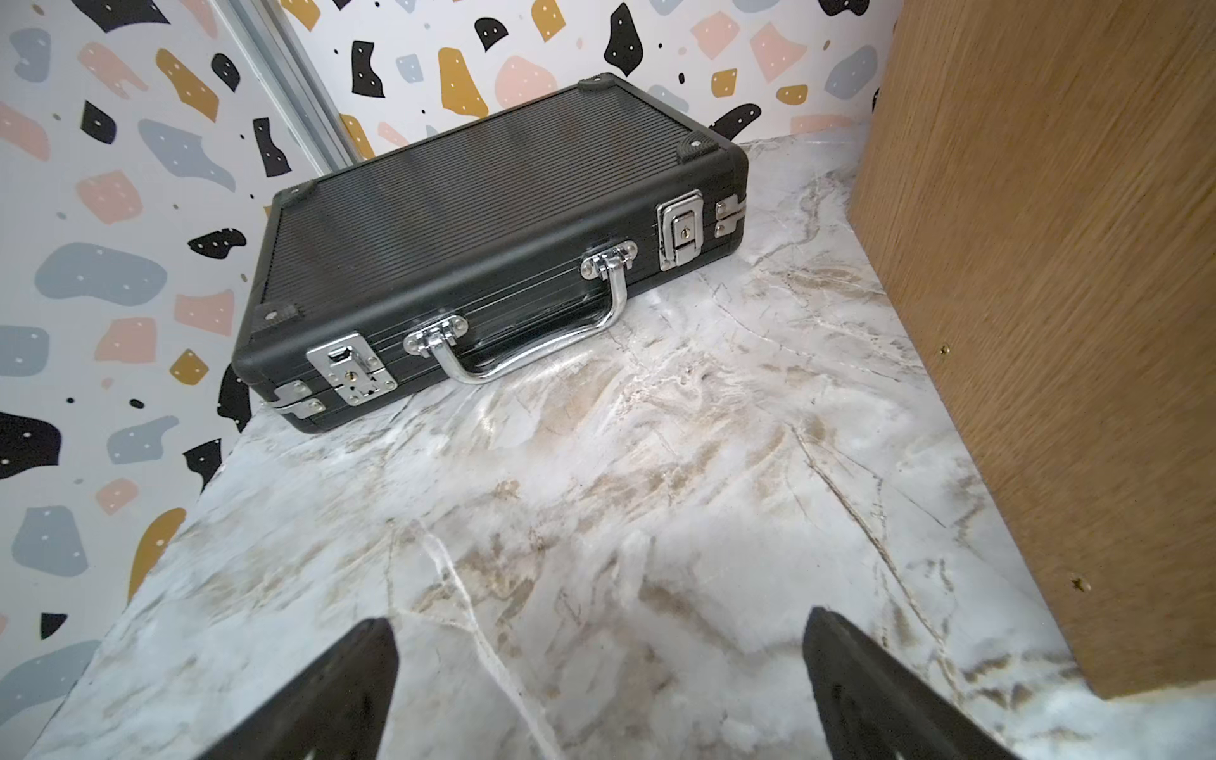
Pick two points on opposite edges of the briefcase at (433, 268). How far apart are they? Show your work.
True size ≈ 28.5 cm
Edge pixels: (237, 341), (745, 154)
Size in the image = sqrt((745 - 237)^2 + (341 - 154)^2) = 541 px
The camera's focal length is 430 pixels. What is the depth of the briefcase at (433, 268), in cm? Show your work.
Depth = focal length * true size / size in the image = 430 * 28.5 / 541 = 22.7 cm
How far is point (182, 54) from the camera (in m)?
0.303
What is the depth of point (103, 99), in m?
0.262
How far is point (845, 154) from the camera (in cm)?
33.2
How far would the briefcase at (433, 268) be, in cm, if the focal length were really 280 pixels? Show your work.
Depth = focal length * true size / size in the image = 280 * 28.5 / 541 = 14.8 cm
